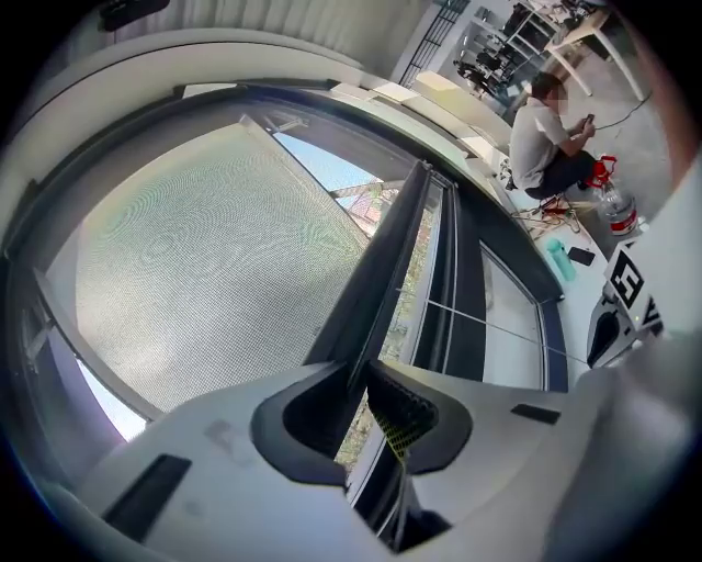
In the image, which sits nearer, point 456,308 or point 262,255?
point 456,308

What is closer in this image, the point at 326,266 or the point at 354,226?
the point at 326,266

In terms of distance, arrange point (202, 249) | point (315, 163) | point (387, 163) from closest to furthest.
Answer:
point (202, 249) → point (387, 163) → point (315, 163)

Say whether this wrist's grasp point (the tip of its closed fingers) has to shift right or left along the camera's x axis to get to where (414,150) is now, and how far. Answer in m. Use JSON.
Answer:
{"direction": "right", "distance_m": 0.148}

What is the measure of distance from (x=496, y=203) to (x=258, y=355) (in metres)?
0.757

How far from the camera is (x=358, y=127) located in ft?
1.128

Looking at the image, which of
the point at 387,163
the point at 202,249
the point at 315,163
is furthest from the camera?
the point at 315,163

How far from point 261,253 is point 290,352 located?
0.917ft

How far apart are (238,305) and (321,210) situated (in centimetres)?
41.4

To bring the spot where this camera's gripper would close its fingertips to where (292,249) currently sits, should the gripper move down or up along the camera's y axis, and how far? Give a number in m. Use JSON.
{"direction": "up", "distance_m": 0.145}

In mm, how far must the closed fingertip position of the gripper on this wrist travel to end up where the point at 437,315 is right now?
100

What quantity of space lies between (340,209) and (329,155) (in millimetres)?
188

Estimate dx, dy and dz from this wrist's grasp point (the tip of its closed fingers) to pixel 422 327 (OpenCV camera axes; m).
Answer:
(0.062, -0.005, 0.048)

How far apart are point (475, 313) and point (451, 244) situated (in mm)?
107

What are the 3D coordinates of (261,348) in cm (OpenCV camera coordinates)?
(-22.7, 16.9, 36.2)

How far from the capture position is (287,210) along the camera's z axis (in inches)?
19.13

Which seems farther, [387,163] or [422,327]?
[387,163]

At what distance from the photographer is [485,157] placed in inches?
60.33

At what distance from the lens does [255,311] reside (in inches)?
14.75

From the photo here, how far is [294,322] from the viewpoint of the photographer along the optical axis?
0.430 metres

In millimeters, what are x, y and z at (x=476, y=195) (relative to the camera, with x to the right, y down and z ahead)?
(340, -234, 368)

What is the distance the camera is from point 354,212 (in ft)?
1.895

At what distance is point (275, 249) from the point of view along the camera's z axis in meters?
0.442

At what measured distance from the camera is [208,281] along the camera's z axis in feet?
1.044

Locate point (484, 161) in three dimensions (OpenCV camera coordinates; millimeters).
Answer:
(1465, -1333, 1335)

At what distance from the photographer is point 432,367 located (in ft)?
0.440

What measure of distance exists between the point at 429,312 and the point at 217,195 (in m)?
0.563
